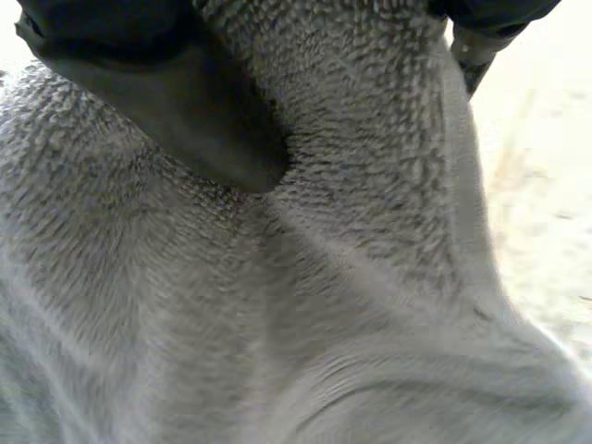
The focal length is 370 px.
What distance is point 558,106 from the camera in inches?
23.68

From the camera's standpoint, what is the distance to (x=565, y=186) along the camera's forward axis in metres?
0.56

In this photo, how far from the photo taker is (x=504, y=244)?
0.58m

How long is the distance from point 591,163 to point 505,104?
0.574ft

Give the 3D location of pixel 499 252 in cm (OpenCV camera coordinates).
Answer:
(33.2, 5.5, 58.4)

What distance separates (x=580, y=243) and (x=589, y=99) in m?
0.24

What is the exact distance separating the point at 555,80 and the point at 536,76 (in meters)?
0.03

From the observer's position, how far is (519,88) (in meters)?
0.65

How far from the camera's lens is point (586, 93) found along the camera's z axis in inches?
22.94

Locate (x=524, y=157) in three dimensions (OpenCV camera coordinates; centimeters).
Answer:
(38.9, -10.3, 60.8)

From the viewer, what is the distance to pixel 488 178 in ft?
2.07

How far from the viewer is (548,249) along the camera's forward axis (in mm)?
546

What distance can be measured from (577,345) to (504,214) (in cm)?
21.3

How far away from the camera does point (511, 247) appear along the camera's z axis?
575mm

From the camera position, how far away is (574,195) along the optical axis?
1.797 feet

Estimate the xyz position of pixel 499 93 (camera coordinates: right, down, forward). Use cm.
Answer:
(38.2, -23.2, 66.9)
